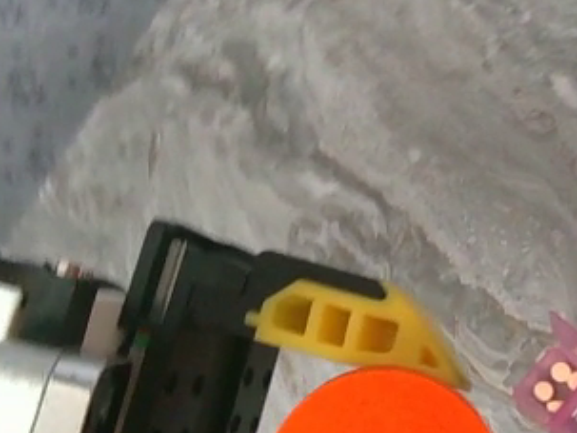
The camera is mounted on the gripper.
Of point column 534, row 247 and point column 225, row 86, the one with the larger depth is point column 225, row 86.
The front-to-back separation from point column 193, row 371 back to point column 560, row 18 is 11 in.
From the look of it, point column 278, row 0 is 26 in from the camera.
Along the camera's viewing axis, point column 216, row 157 is 25 in out.
Measured from the camera, point column 461, row 140 is 20 in away.
